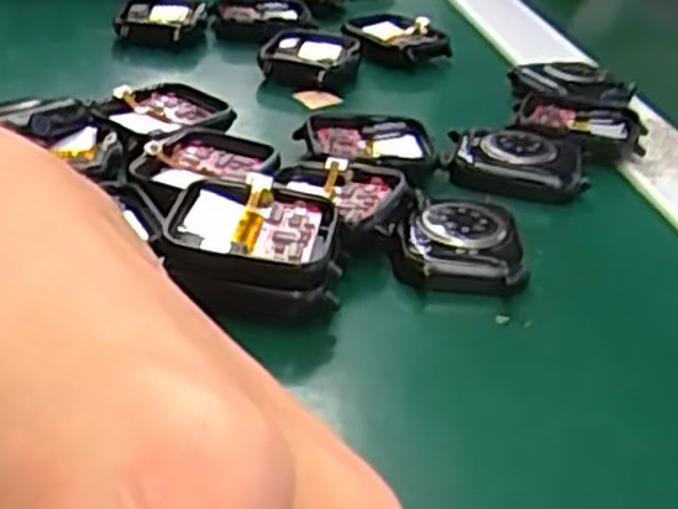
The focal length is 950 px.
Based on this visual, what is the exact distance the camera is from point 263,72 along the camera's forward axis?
0.387 metres

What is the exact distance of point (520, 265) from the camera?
0.263 meters

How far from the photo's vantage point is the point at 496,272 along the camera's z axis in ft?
0.855

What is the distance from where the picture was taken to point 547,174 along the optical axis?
0.310 m

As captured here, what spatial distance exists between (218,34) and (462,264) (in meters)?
0.219

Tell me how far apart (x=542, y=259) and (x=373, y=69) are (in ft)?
0.551

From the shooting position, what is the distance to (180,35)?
407 millimetres

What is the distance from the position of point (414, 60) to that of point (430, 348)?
201 millimetres

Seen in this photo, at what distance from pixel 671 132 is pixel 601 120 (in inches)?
1.32

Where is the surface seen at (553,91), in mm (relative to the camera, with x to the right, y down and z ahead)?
(86, -65, 383)

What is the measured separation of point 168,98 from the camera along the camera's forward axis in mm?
338

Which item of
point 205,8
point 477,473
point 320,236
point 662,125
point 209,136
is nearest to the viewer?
point 477,473

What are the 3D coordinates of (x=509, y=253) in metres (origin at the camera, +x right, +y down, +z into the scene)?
(0.047, 0.000, 0.262)

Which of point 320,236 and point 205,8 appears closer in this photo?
point 320,236

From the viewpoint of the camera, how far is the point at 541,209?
1.031 ft

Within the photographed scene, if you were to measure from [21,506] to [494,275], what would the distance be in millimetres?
188

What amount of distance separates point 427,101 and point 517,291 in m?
0.177

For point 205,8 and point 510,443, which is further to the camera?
point 205,8

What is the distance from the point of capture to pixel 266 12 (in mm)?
439

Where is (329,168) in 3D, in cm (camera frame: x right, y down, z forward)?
(-0.3, -2.6, 29.3)

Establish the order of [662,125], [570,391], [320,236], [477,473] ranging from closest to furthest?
[477,473]
[570,391]
[320,236]
[662,125]

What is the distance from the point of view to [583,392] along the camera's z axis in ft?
0.726
